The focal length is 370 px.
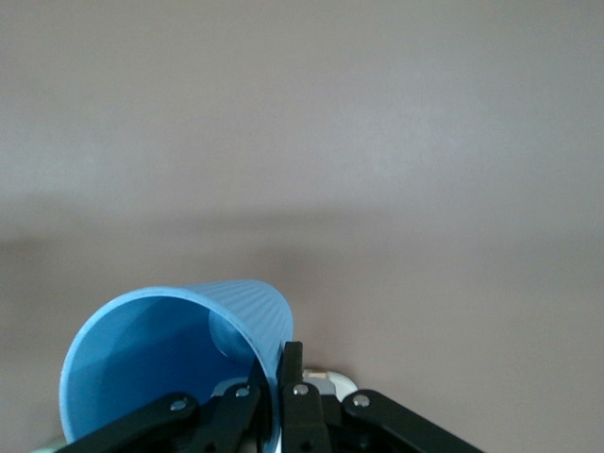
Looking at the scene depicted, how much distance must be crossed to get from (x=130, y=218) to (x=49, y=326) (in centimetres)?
24.1

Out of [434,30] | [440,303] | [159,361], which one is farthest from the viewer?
[440,303]

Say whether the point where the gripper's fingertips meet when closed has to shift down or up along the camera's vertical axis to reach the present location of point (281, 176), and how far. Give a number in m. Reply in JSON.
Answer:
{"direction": "up", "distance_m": 0.133}

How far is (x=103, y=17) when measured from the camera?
0.519m

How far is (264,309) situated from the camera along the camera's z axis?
194mm

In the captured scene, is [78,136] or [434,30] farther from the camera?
[78,136]

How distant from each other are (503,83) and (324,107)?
0.239 m

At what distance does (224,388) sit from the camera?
8.09 inches

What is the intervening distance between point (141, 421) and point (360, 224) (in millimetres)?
447

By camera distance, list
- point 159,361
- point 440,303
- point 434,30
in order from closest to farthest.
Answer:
point 159,361, point 434,30, point 440,303

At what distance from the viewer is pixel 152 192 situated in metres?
0.550

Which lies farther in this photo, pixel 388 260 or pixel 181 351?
pixel 388 260

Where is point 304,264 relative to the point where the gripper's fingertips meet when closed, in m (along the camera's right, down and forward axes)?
(0.011, -0.005, 0.379)

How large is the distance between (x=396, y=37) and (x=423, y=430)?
50.6cm

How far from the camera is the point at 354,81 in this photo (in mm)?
499

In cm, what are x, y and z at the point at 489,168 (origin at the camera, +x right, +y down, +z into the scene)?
(25.3, -8.2, 49.8)

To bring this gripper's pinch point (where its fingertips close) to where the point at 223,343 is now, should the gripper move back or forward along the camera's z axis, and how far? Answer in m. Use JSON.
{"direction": "forward", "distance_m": 0.067}

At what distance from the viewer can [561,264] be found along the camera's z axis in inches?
19.93

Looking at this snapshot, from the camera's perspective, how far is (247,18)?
19.69 inches

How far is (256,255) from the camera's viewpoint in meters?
0.548

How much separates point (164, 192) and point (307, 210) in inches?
8.53

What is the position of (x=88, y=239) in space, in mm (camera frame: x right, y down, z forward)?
(-341, 18, 572)

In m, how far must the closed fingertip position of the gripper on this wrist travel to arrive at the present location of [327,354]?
0.421

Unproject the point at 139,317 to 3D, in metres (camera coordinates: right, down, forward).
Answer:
(-0.078, 0.042, 0.171)

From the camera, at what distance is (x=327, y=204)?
52.6 cm

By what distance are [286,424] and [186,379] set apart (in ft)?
0.402
